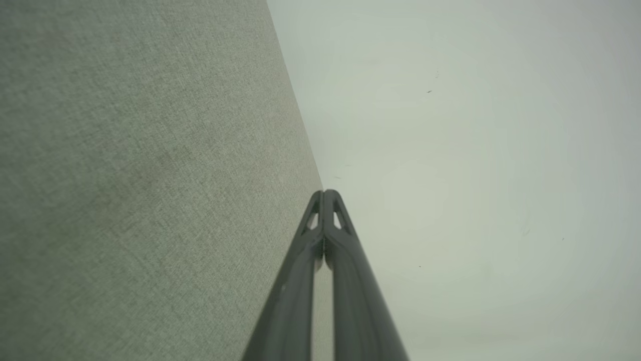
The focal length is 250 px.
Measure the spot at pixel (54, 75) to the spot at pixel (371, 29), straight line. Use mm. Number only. 467
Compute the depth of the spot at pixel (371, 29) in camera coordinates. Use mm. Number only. 437
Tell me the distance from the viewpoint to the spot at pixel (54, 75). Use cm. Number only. 10.0
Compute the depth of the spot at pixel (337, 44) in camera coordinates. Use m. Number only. 0.452
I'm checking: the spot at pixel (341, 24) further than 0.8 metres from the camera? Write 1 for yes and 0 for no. 0
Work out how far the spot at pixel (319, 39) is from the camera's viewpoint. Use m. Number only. 0.455
